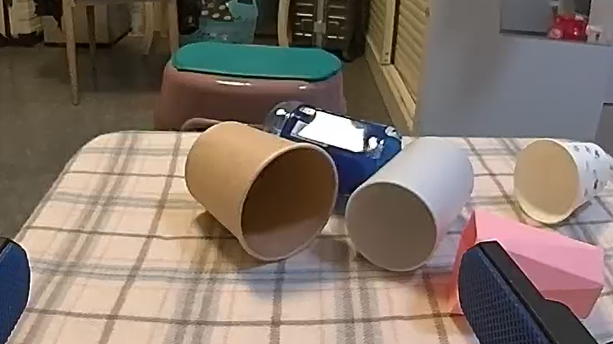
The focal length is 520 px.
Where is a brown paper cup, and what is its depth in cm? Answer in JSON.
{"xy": [273, 189], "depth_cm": 42.5}
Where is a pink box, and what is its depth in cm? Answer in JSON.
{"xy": [561, 266], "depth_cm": 26.5}
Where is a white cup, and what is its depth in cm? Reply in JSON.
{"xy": [557, 178], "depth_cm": 37.7}
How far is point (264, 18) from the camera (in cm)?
268.1
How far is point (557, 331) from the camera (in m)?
0.07
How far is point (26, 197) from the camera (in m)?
1.35
